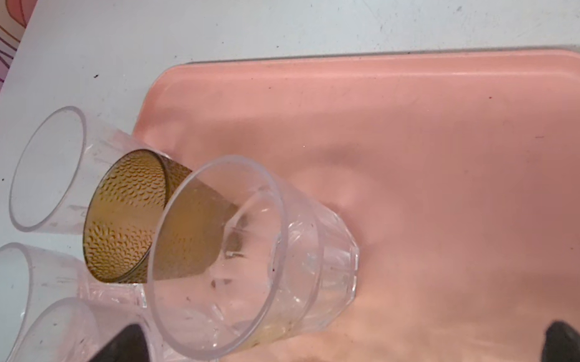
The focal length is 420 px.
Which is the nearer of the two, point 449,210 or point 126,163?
point 449,210

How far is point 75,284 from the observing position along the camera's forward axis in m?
0.311

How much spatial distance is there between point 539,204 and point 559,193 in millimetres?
11

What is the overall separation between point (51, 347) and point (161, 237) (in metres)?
0.114

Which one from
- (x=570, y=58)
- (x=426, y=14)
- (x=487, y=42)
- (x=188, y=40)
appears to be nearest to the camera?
(x=570, y=58)

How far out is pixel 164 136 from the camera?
396 millimetres

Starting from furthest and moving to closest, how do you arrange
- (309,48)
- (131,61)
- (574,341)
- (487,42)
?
(131,61), (309,48), (487,42), (574,341)

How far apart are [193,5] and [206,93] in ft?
0.378

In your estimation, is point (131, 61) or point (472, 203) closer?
point (472, 203)

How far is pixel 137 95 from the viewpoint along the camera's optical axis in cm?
44.6

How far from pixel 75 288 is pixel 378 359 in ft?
0.664

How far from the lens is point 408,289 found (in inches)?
9.36

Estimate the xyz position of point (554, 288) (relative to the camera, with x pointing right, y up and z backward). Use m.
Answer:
(0.126, -0.047, -0.196)

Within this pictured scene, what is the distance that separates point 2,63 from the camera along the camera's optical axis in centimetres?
70.7

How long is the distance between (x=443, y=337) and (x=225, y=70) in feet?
0.837

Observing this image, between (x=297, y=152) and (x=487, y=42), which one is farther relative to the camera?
(x=297, y=152)

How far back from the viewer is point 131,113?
1.449 feet

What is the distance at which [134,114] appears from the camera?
0.439m

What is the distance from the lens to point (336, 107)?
29.3 cm

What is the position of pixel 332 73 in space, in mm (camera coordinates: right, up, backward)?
(31, 75, -301)

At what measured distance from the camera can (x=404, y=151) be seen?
25.5 cm

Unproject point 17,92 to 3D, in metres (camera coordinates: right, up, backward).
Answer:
(-0.371, 0.121, -0.612)

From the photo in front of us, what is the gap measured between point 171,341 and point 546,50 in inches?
9.11
